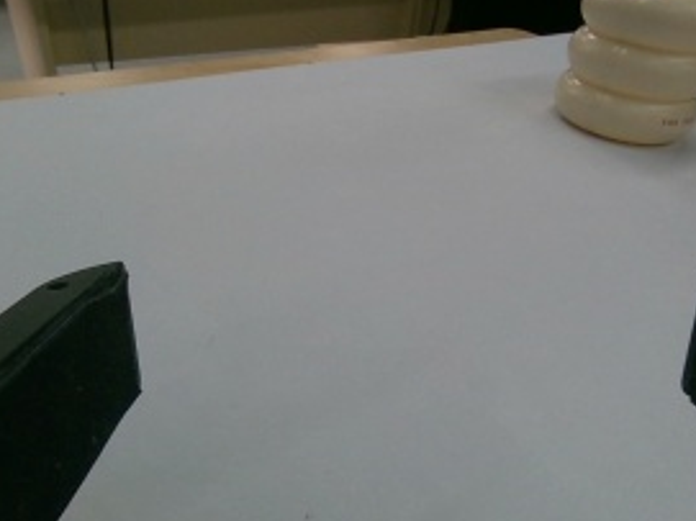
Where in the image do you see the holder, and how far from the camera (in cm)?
[653,52], 36.5 cm

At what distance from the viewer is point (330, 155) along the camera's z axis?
0.342 meters

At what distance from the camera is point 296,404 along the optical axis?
18.5cm

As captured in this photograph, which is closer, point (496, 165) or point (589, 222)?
point (589, 222)

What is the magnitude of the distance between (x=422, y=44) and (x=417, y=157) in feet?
1.115

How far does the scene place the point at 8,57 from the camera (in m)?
2.274

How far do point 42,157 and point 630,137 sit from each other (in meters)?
0.379

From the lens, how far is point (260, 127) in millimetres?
367

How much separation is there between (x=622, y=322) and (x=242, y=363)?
0.161 m

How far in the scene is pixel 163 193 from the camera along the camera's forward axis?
0.942 feet

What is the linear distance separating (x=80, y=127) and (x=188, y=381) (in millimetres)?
224

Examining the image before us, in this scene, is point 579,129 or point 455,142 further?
point 579,129

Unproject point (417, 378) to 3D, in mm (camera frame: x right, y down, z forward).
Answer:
(25, 43, 200)

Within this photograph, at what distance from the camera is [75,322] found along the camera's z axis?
0.074 meters

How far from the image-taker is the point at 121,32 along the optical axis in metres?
1.460

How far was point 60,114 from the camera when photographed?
0.354m

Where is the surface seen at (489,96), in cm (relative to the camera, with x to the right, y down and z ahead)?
(11.6, -13.5, 45.8)

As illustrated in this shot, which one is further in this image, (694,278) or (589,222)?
(589,222)
